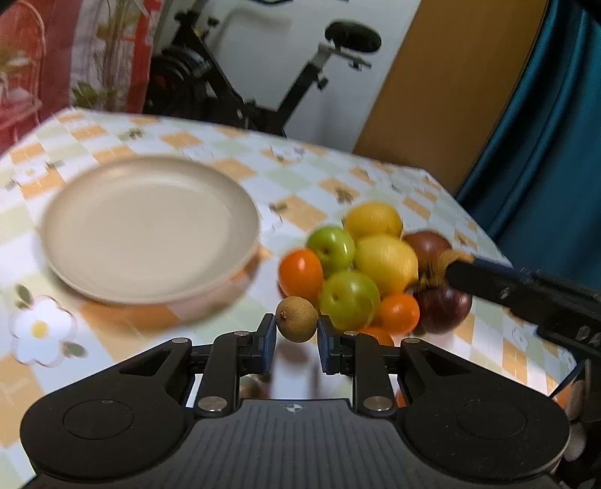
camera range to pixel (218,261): 8.2 in
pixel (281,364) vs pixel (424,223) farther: Pixel (424,223)
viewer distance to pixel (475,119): 22.0 in
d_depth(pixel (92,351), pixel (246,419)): 3.1 in
